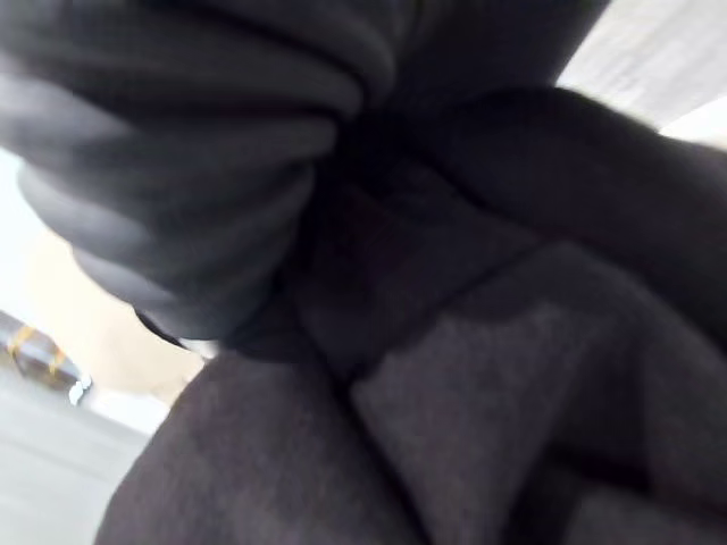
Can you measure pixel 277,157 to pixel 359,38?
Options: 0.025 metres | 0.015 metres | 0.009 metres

0.025 metres

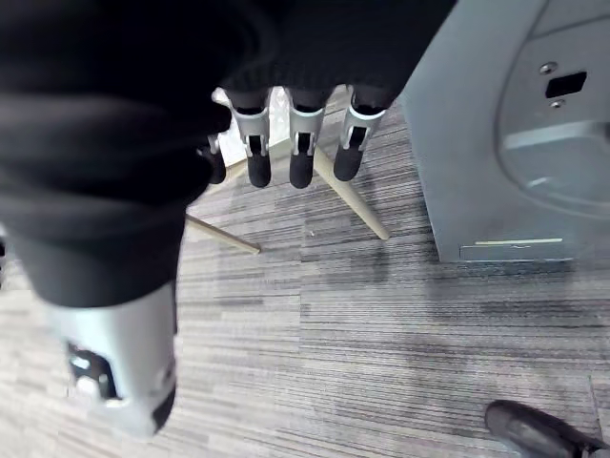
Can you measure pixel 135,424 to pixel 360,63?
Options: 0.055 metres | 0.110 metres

0.110 metres

